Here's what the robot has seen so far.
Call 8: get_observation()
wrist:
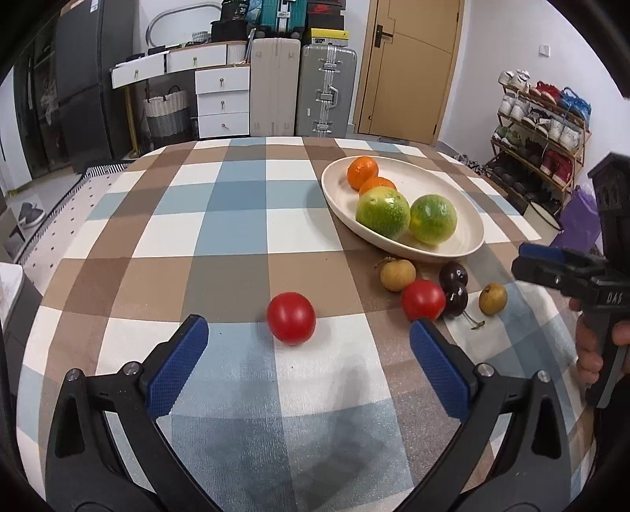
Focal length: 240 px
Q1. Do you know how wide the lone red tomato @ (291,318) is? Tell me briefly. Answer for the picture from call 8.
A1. Around 1.1 in across.

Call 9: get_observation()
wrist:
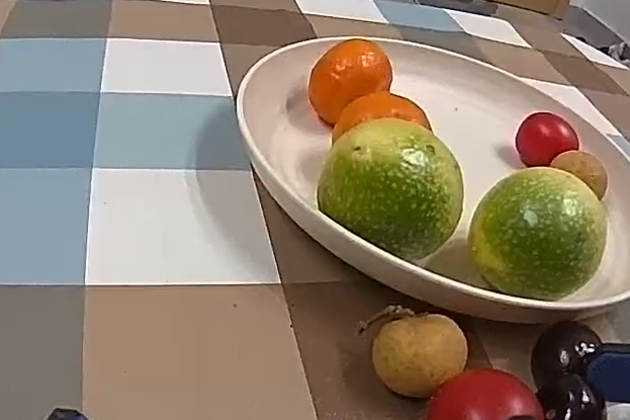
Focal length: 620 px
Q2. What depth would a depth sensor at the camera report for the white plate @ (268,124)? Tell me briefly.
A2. About 10.4 in.

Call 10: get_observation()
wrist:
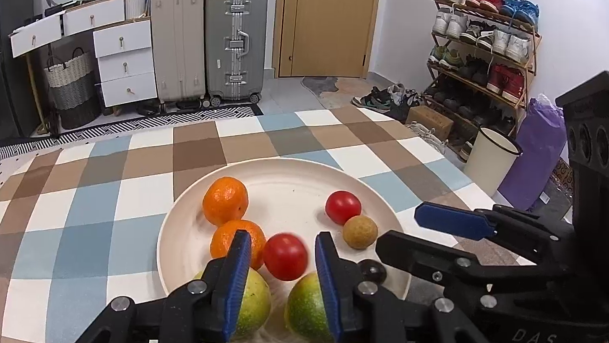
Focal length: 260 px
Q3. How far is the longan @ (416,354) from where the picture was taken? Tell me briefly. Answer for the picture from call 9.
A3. Roughly 6.7 in from the viewpoint.

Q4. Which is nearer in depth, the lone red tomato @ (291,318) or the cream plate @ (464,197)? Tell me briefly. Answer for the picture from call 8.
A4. Should be the lone red tomato.

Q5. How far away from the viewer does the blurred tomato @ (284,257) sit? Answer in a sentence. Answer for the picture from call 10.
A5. The camera is 5.6 in from the blurred tomato @ (284,257).

